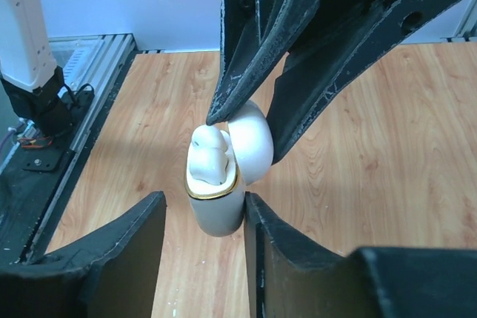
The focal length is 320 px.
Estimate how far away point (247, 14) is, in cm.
15.5
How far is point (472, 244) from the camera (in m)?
0.38
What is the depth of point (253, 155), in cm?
11.6
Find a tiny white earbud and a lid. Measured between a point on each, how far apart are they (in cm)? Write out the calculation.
Tiny white earbud: at (207, 158), depth ≈ 11.7 cm
Lid: at (248, 128), depth ≈ 11.8 cm
Offset in the image plane ≈ 1.9 cm
Depth offset = 11.8 - 11.7 = 0.1 cm
Total distance = sqrt(offset in the image plane^2 + depth offset^2) = sqrt(1.9^2 + 0.1^2) = 1.9 cm
